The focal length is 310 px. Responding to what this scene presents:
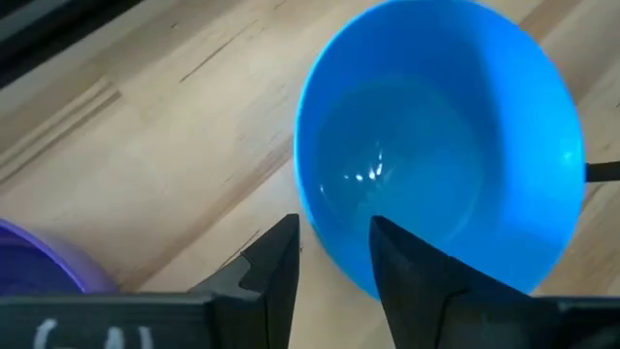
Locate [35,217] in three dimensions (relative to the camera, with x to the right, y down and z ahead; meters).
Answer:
(-0.100, 0.015, 0.112)

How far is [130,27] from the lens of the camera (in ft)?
0.407

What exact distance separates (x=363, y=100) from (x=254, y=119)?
0.166 feet

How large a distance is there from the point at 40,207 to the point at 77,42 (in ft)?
0.208

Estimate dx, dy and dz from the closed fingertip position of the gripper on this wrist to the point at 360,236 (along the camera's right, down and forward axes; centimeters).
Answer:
(1.2, 0.8, 3.3)

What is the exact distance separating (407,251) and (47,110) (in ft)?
0.439

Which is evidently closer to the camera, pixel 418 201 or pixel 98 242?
pixel 98 242

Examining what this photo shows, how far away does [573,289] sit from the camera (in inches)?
6.62

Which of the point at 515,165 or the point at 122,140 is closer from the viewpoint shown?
the point at 122,140

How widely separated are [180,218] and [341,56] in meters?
0.088

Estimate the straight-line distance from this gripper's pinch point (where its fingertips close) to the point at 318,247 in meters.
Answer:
0.034

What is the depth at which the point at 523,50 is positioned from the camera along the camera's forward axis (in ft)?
0.417

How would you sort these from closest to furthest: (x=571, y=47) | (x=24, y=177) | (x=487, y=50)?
(x=24, y=177) < (x=487, y=50) < (x=571, y=47)

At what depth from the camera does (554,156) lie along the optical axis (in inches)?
5.22

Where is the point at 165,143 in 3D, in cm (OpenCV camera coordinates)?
(-5.9, -1.3, 12.5)

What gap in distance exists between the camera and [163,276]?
0.121 metres

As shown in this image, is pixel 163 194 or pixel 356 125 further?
pixel 356 125

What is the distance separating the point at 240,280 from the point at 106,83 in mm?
105

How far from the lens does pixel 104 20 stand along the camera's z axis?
122 mm

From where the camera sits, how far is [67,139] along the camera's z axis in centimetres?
11.6

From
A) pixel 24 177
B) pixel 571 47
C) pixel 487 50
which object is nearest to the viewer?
pixel 24 177

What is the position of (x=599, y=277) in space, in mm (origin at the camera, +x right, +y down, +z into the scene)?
(159, 56, 172)

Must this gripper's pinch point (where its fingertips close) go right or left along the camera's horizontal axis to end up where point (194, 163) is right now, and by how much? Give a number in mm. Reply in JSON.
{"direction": "left", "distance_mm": 58}

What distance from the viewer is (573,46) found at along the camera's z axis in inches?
7.10

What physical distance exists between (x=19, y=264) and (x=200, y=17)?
4.61 inches

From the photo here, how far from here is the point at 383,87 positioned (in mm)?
146

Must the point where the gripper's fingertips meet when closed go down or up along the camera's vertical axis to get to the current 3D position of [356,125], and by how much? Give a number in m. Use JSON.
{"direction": "up", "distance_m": 0.043}
